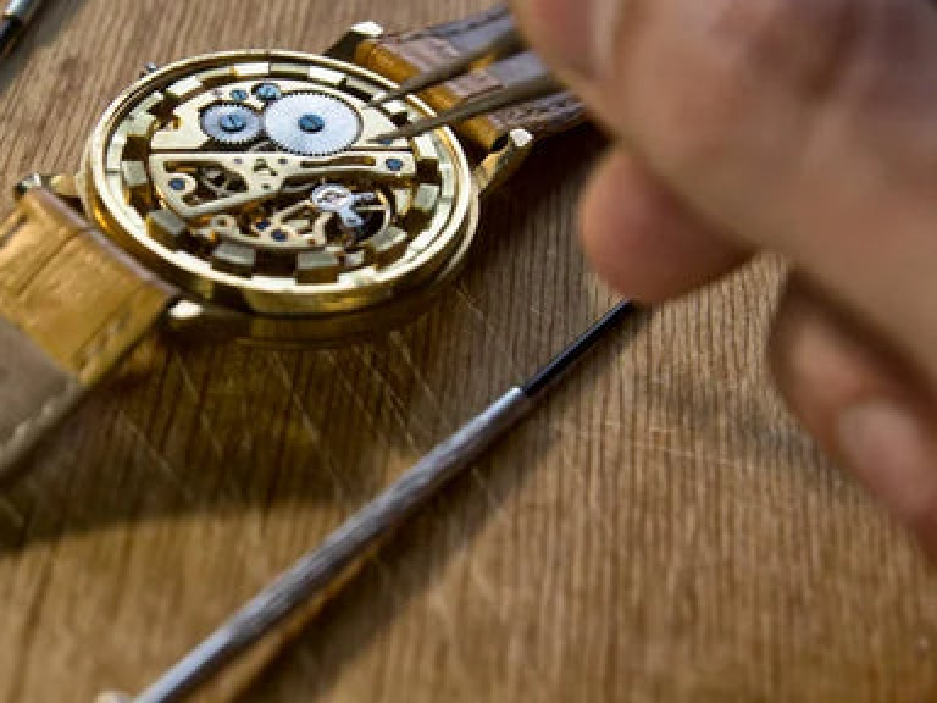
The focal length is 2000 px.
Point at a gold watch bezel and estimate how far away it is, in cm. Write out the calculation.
Pixel: (257, 289)
Edge pixels: (86, 147), (457, 264)
Size in the image = √((457 − 86)² + (264 − 147)²) = 389 px
Physical size ≈ 3.3 cm
Distance from the camera = focal length × physical size ÷ size in the image = 2000 × 3.3 ÷ 389 = 17.0 cm
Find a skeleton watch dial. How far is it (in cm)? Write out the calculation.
Pixel: (279, 184)
Edge pixels: (89, 145), (474, 223)
Size in the image = √((474 − 89)² + (223 − 145)²) = 393 px
Physical size ≈ 3.5 cm
Distance from the camera = focal length × physical size ÷ size in the image = 2000 × 3.5 ÷ 393 = 17.8 cm
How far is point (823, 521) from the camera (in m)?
0.169
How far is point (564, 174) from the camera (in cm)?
19.6
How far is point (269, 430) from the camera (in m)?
0.169
